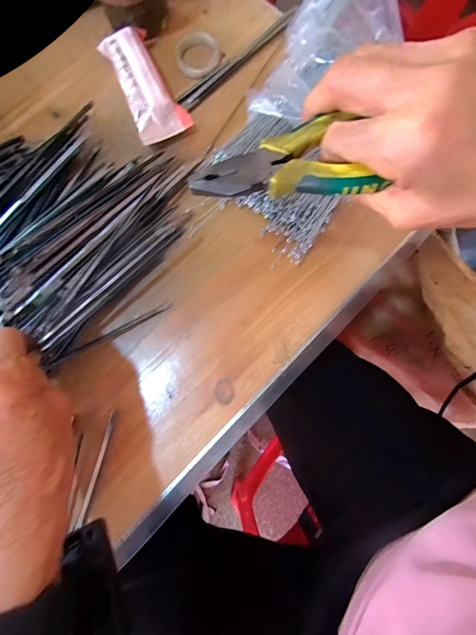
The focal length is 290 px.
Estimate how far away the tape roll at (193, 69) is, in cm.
31.4
